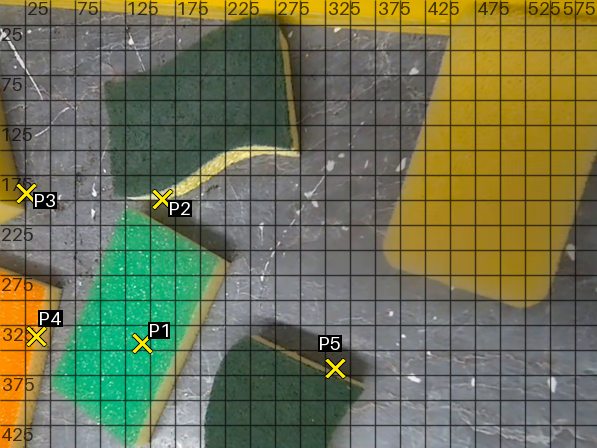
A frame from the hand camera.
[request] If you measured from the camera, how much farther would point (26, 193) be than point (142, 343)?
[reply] Estimated 2.5 inches.
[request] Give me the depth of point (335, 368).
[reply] The depth is 9.9 inches.
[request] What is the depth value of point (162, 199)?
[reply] It's about 11.5 inches away.
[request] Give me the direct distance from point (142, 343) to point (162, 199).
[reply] I get 3.3 inches.
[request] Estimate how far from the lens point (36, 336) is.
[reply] About 11.2 inches.
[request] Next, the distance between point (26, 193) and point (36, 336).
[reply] That's roughly 3.9 inches.
